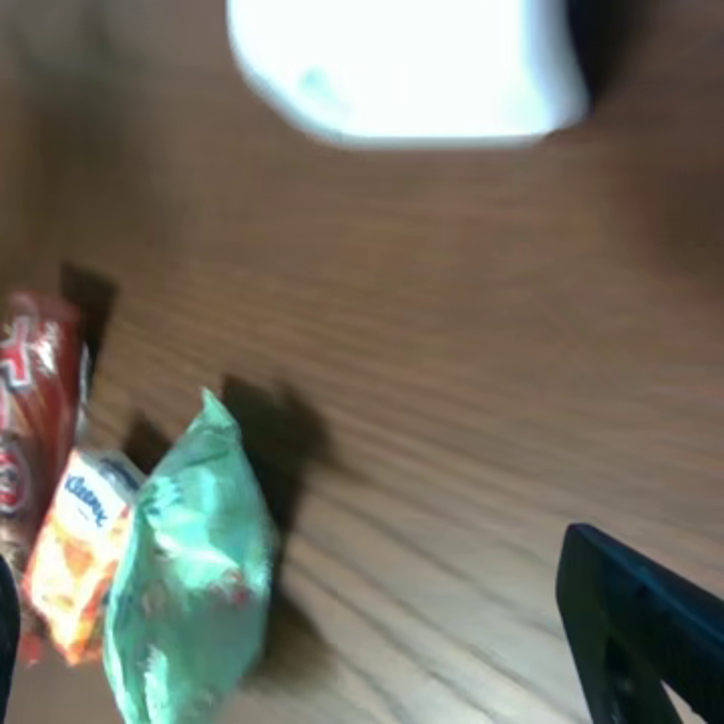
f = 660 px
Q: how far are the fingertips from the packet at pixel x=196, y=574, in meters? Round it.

0.13 meters

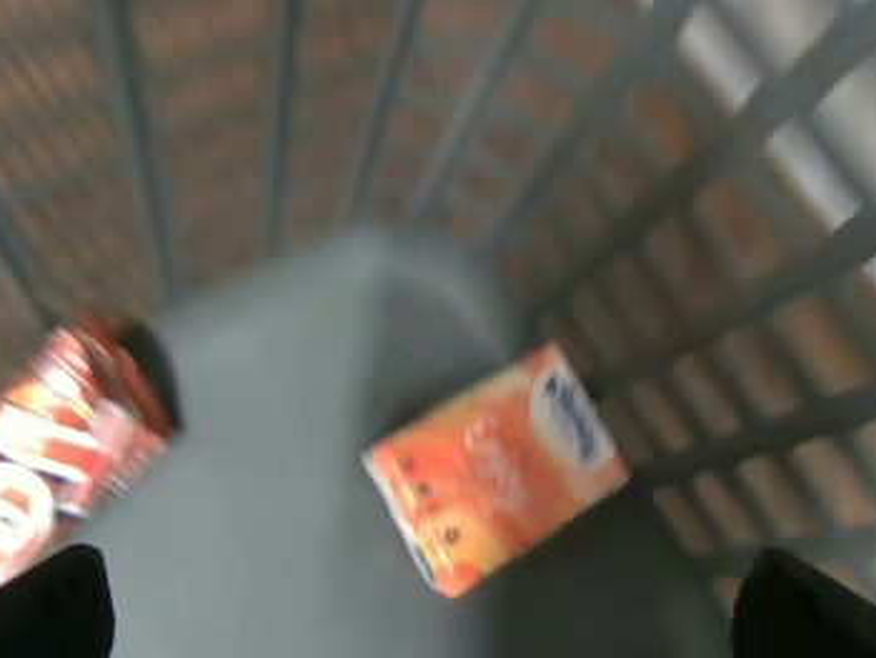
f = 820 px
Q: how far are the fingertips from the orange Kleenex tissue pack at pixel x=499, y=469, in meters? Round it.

0.16 meters

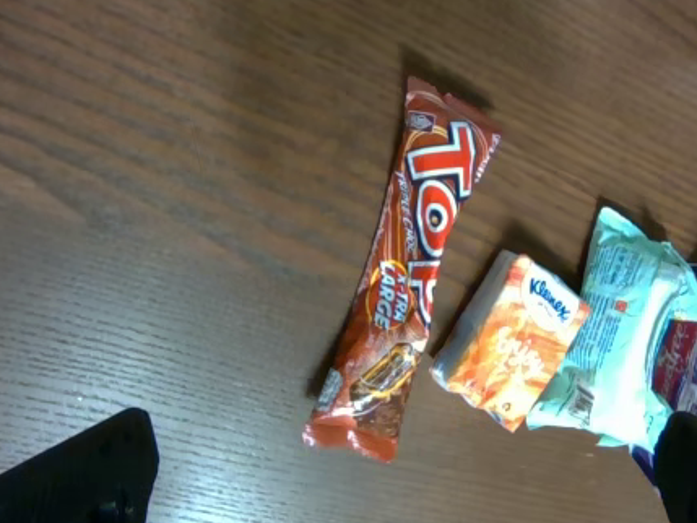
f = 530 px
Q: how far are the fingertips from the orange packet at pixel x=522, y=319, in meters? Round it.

0.16 meters

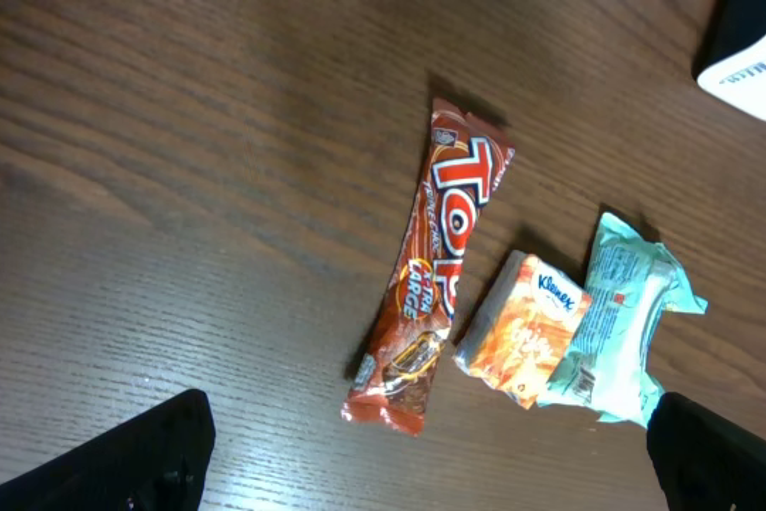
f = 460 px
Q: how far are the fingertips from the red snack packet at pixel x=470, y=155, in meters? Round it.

0.16 meters

